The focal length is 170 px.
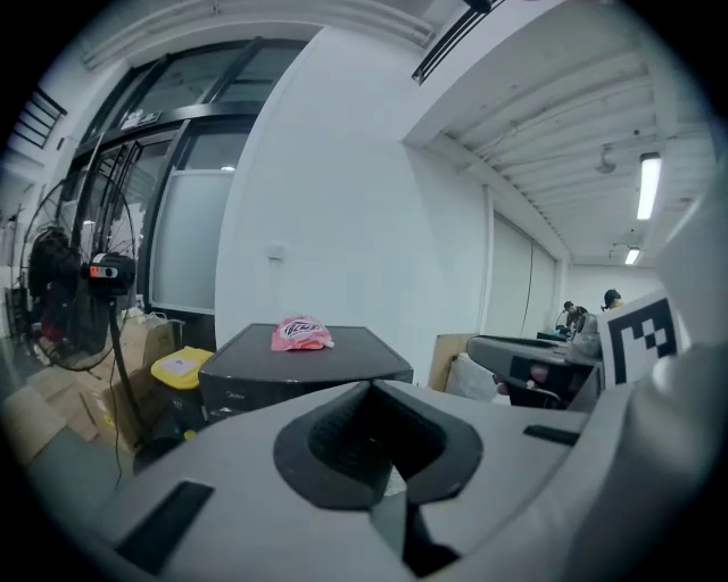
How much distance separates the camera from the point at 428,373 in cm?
143.8

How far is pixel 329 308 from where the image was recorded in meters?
1.11

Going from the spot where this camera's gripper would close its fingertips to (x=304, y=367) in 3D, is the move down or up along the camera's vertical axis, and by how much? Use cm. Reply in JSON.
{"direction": "down", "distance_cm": 14.3}

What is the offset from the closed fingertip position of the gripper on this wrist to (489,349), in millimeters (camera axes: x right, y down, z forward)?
(107, -1, 25)

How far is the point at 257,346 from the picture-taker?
500 millimetres

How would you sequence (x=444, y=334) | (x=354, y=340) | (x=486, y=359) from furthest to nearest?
(x=444, y=334), (x=354, y=340), (x=486, y=359)

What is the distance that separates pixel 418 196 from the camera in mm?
1246

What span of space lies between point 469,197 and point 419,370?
174.6 cm

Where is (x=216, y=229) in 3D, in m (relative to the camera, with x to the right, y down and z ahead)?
(-1.191, -0.518, 1.074)

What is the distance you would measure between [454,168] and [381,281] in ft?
4.56

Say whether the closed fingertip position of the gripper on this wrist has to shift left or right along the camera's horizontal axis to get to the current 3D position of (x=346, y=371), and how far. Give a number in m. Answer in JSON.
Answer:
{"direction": "left", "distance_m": 0.058}

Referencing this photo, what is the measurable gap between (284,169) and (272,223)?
38.3 cm

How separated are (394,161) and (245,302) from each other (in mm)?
1490

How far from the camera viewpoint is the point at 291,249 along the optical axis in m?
1.00

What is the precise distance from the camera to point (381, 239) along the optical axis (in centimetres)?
118.0

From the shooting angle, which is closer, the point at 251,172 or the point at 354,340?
the point at 354,340

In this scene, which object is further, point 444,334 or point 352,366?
point 444,334

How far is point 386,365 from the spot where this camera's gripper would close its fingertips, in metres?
0.41

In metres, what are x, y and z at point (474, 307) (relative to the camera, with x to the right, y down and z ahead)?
(1.112, 0.143, 1.564)

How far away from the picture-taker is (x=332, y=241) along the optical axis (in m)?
1.07

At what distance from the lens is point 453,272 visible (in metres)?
1.42

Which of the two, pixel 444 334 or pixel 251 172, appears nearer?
pixel 251 172

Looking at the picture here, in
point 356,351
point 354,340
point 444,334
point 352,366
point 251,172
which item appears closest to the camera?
point 352,366

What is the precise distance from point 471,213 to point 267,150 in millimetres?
1826

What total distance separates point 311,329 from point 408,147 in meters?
1.61

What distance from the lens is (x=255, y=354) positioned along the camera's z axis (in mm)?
444

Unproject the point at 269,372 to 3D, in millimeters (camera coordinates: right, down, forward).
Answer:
(-233, 192, 363)
